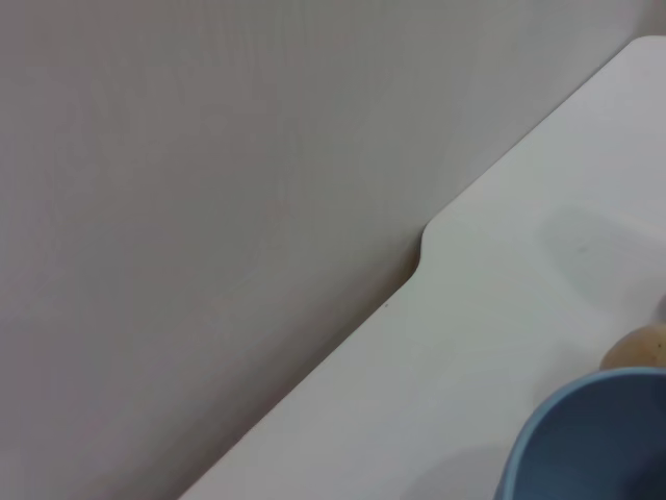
- Find the difference in distance from the camera, the point at [602, 229] versus the point at [108, 128].
- around 20 centimeters
- Is the grey wall at [208, 208] farther from the camera than the point at [119, 25], or is it the other way around?
- the grey wall at [208, 208]
- How far back from the lens is the point at [76, 379]?
- around 28 centimeters
